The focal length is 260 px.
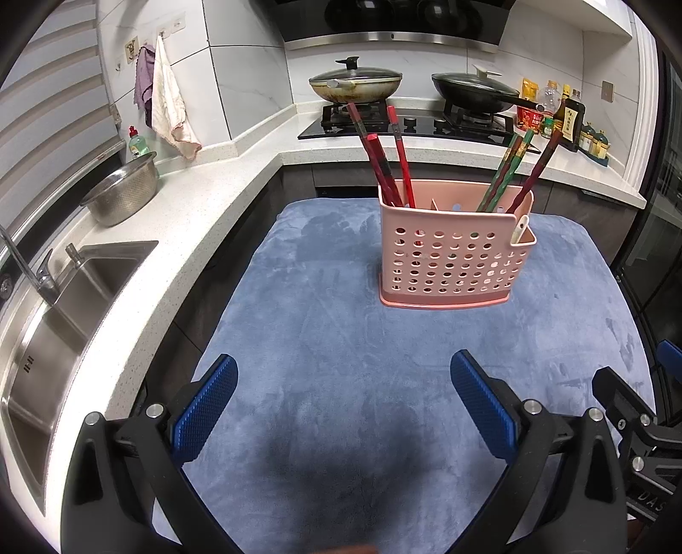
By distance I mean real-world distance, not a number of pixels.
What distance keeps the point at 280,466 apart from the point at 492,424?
23.2cm

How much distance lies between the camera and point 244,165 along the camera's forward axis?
0.602 m

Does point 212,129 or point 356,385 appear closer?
point 356,385

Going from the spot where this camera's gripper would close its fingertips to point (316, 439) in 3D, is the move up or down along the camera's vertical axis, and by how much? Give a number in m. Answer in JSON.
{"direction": "down", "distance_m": 0.130}

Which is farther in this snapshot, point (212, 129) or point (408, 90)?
point (408, 90)

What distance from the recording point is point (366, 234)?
43.8 centimetres

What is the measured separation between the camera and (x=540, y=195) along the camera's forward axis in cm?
59.0

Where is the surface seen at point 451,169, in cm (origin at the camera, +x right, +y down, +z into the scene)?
(28.8, -28.2, 60.6)

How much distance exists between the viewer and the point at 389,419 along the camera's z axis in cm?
23.7

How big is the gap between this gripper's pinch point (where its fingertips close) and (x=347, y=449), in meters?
0.163

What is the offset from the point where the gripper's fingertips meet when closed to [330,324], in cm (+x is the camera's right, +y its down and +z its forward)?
(-1.5, 2.5, 19.5)

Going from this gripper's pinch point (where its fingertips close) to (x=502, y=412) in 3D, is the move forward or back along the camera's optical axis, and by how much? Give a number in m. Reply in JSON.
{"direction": "back", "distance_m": 0.070}

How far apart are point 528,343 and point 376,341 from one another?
7.92 inches

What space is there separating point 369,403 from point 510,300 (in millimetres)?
238

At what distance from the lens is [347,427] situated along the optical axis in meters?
0.235

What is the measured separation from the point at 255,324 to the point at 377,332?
16.0 cm

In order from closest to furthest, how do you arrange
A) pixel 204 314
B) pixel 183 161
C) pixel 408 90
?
1. pixel 204 314
2. pixel 183 161
3. pixel 408 90

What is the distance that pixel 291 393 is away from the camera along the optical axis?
267 mm

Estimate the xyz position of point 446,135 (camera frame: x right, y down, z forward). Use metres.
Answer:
(0.301, -0.406, 0.635)

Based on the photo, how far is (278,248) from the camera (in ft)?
1.426

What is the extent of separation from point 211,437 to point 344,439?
0.152 m

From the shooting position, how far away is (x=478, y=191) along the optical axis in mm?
261

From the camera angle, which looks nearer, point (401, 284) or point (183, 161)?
point (401, 284)

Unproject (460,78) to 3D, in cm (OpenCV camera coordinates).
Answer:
(39.4, -66.0, 61.9)

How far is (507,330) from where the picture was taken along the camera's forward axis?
0.933 ft

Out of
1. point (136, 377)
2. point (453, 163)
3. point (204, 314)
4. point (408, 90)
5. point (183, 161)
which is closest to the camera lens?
point (136, 377)

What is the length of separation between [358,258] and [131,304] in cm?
35.9
